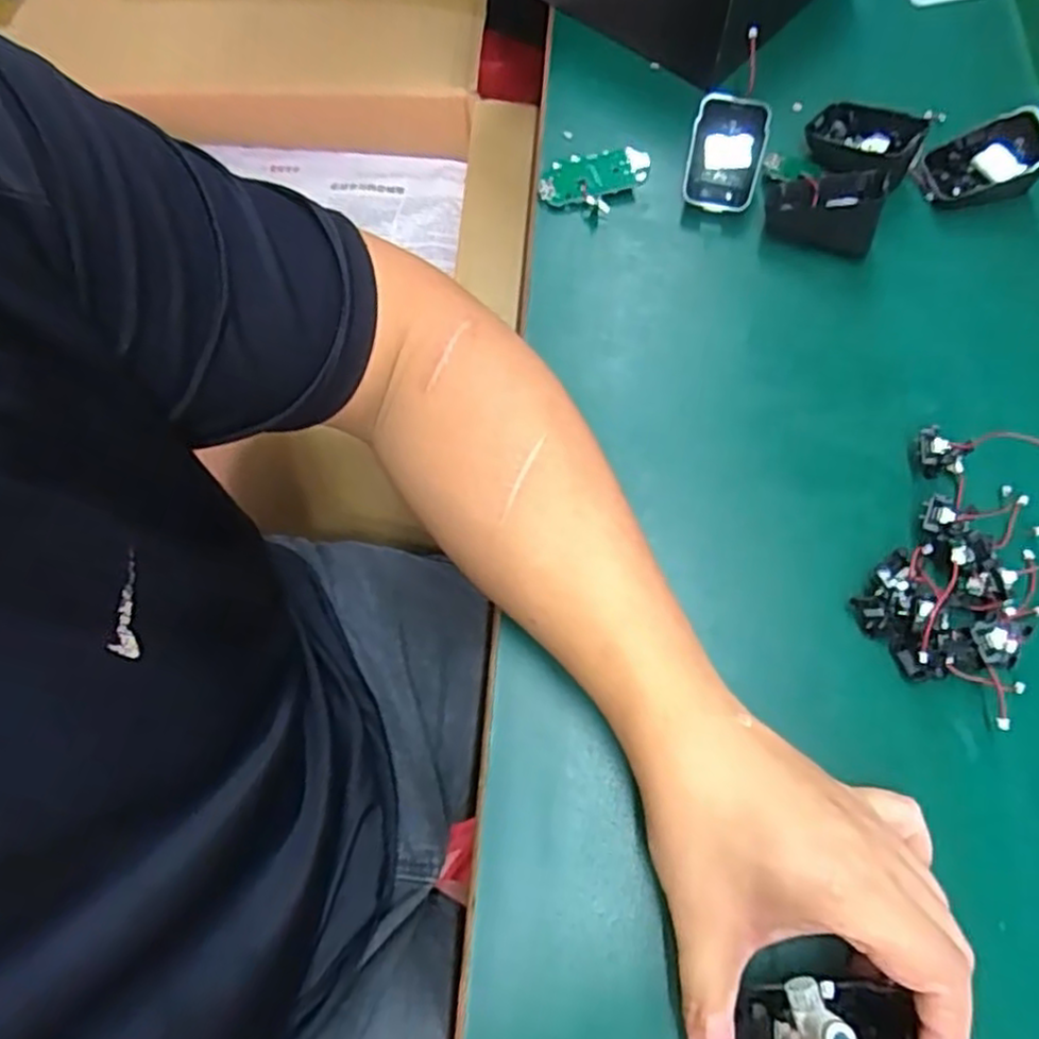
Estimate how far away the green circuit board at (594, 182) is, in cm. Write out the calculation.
Edge pixels: (537, 192), (649, 172)
Physical size ≈ 7.6 cm
Size in pixels = sqrt((649 - 537)^2 + (192 - 172)^2) = 114 px
Focal length ≈ 760 px
Distance from the camera = focal length * physical size / size in pixels = 760 * 7.6 / 114 = 50.7 cm
